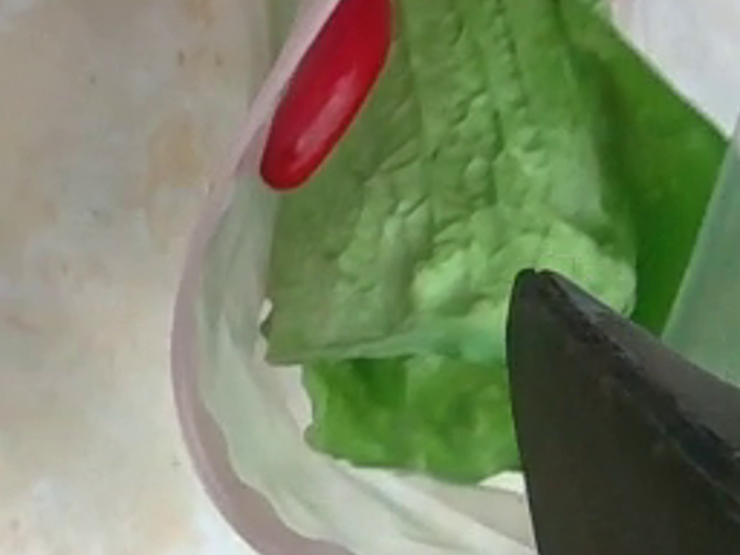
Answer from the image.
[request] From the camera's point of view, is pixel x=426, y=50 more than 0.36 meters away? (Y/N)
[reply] N.
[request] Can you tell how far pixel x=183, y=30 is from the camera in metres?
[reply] 0.37
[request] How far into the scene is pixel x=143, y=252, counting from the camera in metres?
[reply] 0.37
